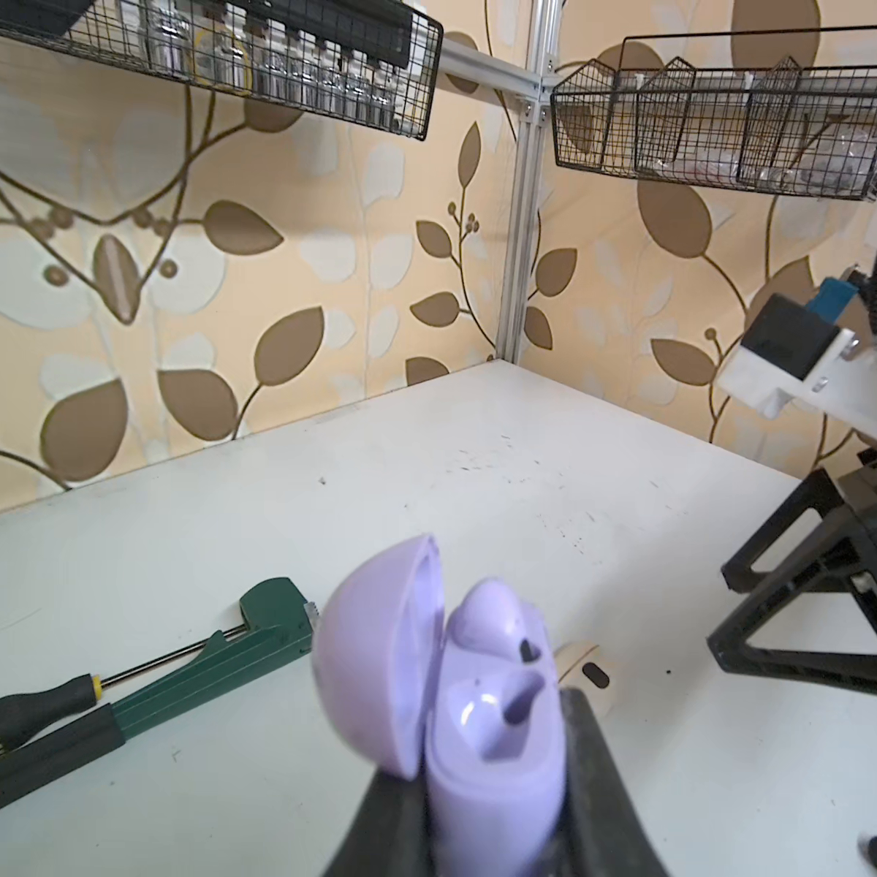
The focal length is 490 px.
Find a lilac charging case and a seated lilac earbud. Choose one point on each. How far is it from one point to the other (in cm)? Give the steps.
Lilac charging case: pixel (422, 686), depth ≈ 8.0 cm
Seated lilac earbud: pixel (486, 625), depth ≈ 8.6 cm
Offset across the image ≈ 1.2 cm
Depth offset = 8.6 - 8.0 = 0.6 cm
Straight-line distance = √(offset across the image² + depth offset²) = √(1.2² + 0.6²) = 1.3 cm
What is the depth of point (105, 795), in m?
0.252
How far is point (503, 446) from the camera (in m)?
0.617
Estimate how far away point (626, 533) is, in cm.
48.9
